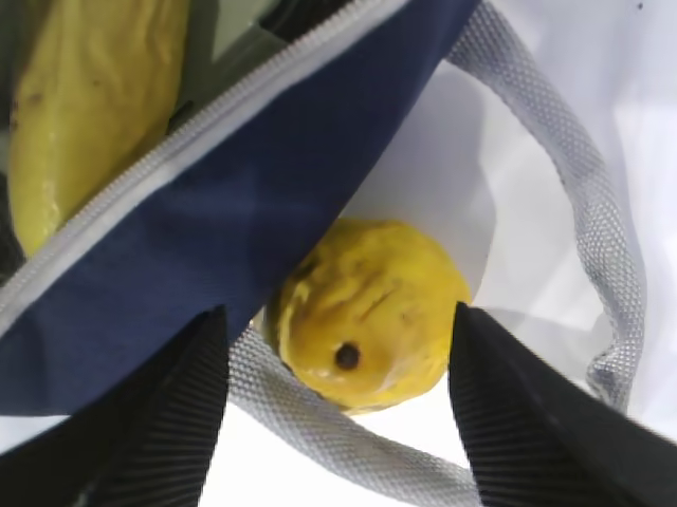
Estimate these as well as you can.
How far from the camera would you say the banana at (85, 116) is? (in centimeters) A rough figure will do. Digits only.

13

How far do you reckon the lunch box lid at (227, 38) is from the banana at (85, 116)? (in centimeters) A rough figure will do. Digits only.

5

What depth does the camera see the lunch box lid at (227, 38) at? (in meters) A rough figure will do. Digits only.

0.16

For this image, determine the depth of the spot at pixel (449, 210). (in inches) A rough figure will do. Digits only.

8

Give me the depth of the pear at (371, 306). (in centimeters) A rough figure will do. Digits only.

14

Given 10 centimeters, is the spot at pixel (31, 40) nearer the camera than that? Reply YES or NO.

NO

